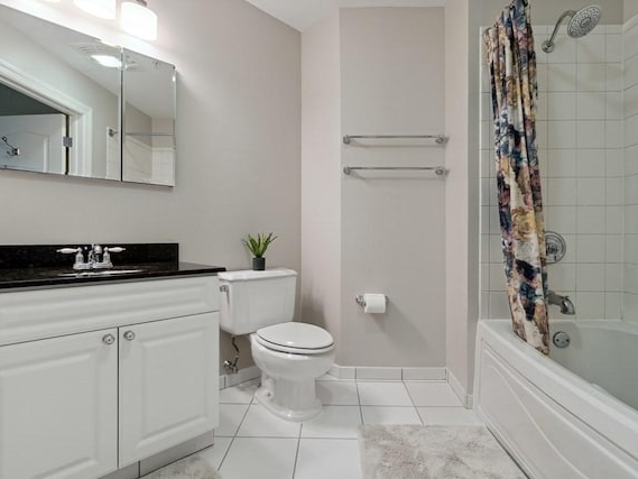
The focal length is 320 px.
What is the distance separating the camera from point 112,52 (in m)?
1.64

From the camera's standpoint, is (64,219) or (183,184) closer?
(64,219)

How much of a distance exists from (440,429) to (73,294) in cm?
171

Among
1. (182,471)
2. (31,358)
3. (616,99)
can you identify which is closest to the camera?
(31,358)

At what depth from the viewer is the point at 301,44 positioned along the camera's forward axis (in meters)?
2.43

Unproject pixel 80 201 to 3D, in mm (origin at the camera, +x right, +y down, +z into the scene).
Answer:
(-1124, -180, 1558)

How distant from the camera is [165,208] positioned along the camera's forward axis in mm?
1821

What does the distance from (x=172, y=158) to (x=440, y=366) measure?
2.12 m

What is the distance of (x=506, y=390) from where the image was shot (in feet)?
4.80

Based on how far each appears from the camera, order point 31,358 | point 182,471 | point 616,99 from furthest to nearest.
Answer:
point 616,99 > point 182,471 > point 31,358

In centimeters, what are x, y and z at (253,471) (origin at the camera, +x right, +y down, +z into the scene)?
(-27, 96, 134)

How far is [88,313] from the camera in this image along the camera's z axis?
1166mm

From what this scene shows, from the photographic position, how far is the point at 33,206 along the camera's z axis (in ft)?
4.75

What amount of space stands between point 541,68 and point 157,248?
93.4 inches

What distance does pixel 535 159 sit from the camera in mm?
1530

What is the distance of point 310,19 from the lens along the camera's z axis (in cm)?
230

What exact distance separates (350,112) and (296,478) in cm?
206

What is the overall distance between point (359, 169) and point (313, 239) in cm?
60

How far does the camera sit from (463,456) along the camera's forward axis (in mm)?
1407

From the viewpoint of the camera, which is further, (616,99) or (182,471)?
(616,99)

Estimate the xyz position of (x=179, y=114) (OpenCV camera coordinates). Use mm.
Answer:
(-795, -715, 1877)

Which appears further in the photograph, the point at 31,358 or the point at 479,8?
the point at 479,8

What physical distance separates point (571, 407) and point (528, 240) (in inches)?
28.7
